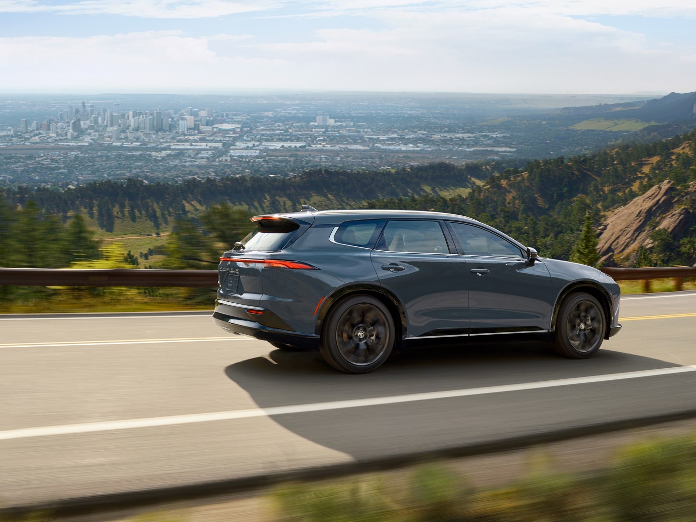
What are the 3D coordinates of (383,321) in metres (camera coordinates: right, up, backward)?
(0.32, -0.55, -7.44)

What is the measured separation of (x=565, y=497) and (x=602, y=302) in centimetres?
508

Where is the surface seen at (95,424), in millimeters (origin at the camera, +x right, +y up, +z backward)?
(-1692, -1100, -5562)

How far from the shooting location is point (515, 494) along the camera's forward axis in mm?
4111

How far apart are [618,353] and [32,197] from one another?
12164mm

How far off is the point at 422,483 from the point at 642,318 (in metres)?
9.40

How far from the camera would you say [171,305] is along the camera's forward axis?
42.1 ft

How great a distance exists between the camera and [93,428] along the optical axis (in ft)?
18.0

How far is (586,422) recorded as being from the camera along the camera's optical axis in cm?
613

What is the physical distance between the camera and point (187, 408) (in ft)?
20.0

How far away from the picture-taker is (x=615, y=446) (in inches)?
220

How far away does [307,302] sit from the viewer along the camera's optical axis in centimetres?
696

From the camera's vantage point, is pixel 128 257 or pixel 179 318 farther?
pixel 128 257

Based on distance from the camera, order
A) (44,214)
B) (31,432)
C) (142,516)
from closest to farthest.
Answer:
(142,516)
(31,432)
(44,214)

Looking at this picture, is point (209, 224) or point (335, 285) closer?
point (335, 285)

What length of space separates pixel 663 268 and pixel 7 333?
1454 cm

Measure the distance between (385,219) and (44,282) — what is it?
6480mm

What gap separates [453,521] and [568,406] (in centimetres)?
315

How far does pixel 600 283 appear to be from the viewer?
28.0 feet

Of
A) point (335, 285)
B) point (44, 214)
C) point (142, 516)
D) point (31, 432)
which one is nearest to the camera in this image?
point (142, 516)

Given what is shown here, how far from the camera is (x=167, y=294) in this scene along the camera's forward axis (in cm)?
1409

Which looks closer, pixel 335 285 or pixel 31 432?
pixel 31 432

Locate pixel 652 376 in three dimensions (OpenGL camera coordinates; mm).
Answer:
(2882, -1092, -7828)
